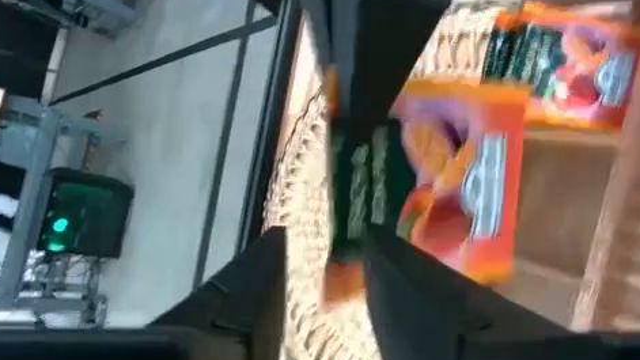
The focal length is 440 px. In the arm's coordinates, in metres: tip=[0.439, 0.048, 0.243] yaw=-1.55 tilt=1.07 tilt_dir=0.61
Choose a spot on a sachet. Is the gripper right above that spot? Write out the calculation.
Sachet: pixel (447, 180)
Spot straight below the gripper: (594, 329)
Error right in the image ≈ 0.018 m (measured in the arm's xy plane; from this camera angle, the point appears left of the landing spot)
Error up in the image ≈ 0.024 m
Image right, in the arm's axes = (cos(yaw), sin(yaw)) = (cos(-1.55), sin(-1.55)) = (0.021, -1.000)
Image up, in the arm's axes = (-sin(yaw), cos(yaw)) = (1.000, 0.021)
Move = error right * image right + error up * image up = 0.018 * (0.021, -1.000) + 0.024 * (1.000, 0.021) = (0.024, -0.017) m
Goal = tip + move = (0.439, 0.048) + (0.024, -0.017) = (0.463, 0.031) m
Length of the move = sqrt(0.024^2 + (-0.017)^2) = 0.029 m
Lined up (within 0.02 m)? 0.029 >= 0.02, so no
